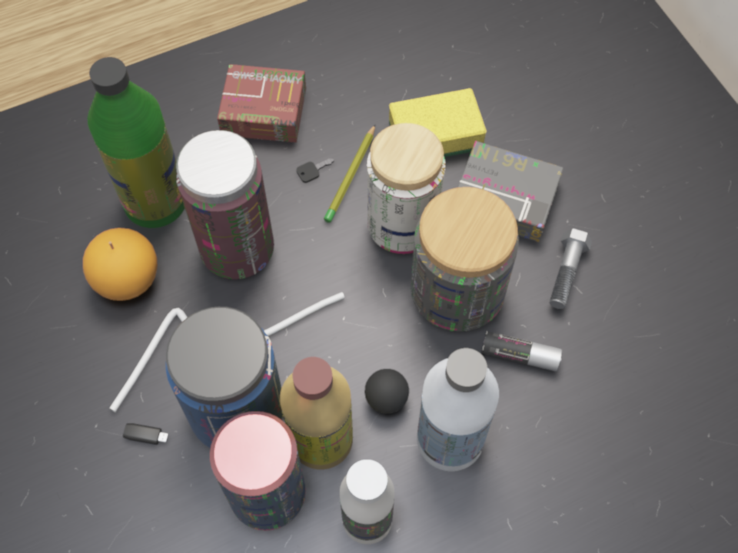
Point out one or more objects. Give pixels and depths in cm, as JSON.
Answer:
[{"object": "box", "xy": [515, 184], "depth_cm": 97.1}, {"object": "bottle", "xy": [457, 410], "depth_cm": 75.5}]

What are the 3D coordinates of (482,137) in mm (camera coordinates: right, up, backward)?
(114, 140, -1003)

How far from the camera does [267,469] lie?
2.451 ft

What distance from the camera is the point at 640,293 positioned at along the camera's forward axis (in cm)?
94.9

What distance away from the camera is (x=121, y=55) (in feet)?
6.943

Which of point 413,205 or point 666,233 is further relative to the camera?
point 666,233

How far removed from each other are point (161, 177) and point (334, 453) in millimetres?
300

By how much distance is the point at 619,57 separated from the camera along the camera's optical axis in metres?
1.078

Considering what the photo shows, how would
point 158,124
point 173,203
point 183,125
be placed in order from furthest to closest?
point 183,125, point 173,203, point 158,124

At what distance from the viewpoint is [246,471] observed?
746 mm

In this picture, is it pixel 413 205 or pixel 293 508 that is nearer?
pixel 293 508

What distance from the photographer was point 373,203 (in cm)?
90.9

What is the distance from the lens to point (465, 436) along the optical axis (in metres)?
0.785

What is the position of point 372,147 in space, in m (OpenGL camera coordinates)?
(0.003, 0.113, -0.871)

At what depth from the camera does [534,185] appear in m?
0.970

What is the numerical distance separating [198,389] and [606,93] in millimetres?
557

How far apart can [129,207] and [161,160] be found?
0.258 feet

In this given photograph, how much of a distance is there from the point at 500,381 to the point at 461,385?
0.623 feet
